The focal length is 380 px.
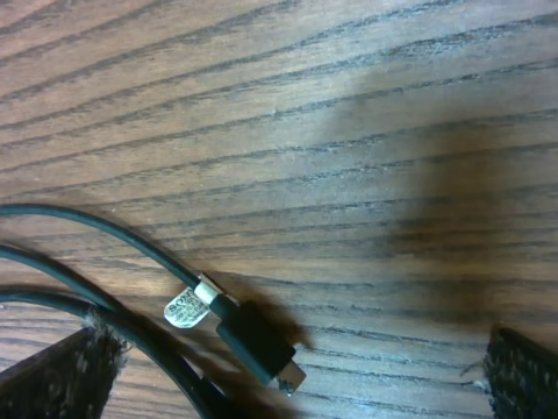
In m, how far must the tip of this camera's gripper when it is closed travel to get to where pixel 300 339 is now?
0.016

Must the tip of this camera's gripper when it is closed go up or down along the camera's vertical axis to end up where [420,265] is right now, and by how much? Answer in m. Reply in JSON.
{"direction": "up", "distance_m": 0.020}

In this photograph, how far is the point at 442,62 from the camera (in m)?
0.084

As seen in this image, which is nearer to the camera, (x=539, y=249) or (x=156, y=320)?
(x=539, y=249)

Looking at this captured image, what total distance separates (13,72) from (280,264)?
10.4 centimetres

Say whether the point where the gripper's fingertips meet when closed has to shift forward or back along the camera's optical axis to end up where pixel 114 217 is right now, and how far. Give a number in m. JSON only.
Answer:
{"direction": "forward", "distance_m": 0.029}

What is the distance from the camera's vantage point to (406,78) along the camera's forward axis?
0.088 meters

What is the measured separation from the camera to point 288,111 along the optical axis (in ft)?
0.323

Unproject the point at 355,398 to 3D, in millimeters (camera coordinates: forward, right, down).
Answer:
(109, 23, 55)

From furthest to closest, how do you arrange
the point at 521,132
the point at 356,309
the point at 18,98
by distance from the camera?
the point at 18,98, the point at 356,309, the point at 521,132

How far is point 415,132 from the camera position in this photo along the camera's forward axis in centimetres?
8.9

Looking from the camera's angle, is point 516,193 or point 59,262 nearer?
point 516,193

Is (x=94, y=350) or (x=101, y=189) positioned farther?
(x=101, y=189)

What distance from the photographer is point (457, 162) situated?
87 mm

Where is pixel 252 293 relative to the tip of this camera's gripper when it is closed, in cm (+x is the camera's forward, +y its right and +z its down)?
(1.8, -1.5, -0.9)

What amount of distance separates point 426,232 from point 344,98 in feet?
0.130

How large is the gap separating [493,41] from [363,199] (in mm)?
47

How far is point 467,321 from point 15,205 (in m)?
0.148

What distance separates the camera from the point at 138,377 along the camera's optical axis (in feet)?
0.439

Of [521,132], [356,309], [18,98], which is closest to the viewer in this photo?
[521,132]

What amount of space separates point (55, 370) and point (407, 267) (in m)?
0.081

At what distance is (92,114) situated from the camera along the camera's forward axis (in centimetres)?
11.8

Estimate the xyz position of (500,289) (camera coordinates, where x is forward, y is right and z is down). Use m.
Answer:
(0.090, 0.055, 0.020)

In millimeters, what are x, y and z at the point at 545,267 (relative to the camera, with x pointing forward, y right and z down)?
(85, 64, 14)

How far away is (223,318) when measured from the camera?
0.365ft

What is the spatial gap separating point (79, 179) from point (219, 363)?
0.241 feet

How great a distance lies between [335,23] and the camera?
0.091m
